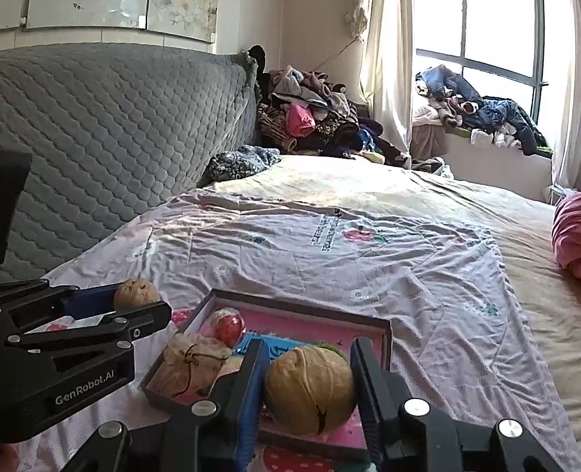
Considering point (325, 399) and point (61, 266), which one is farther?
point (61, 266)

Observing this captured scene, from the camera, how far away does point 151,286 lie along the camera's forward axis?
0.650 ft

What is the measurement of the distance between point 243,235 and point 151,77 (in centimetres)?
73.6

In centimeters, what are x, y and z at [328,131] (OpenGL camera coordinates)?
(21.9, 62.6, -181.7)

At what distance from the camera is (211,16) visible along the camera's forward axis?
1480 millimetres

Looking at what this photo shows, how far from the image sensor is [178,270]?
2.068 feet

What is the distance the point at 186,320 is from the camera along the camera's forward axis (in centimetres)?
46.1

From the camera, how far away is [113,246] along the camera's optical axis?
0.69 m

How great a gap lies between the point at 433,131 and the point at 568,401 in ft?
8.14

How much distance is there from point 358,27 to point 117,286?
267.1 centimetres

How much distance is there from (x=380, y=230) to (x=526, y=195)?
2377 mm

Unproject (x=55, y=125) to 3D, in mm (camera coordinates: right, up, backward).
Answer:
(-619, 305, -627)

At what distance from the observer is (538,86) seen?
232.4 centimetres

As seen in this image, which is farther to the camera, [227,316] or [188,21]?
[188,21]

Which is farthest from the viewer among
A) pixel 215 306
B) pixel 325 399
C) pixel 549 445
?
pixel 215 306

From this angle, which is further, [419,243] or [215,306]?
[419,243]

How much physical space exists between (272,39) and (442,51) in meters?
1.75

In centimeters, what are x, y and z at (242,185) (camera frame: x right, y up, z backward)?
(-18.5, 19.2, -119.4)

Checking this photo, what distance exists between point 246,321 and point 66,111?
742 millimetres

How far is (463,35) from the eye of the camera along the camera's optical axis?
96.44 inches

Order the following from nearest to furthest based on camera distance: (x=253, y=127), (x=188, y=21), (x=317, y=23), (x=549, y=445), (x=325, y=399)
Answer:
(x=325, y=399)
(x=549, y=445)
(x=188, y=21)
(x=253, y=127)
(x=317, y=23)

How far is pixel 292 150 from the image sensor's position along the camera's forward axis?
1.84 meters

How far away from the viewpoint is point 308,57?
2.39 m
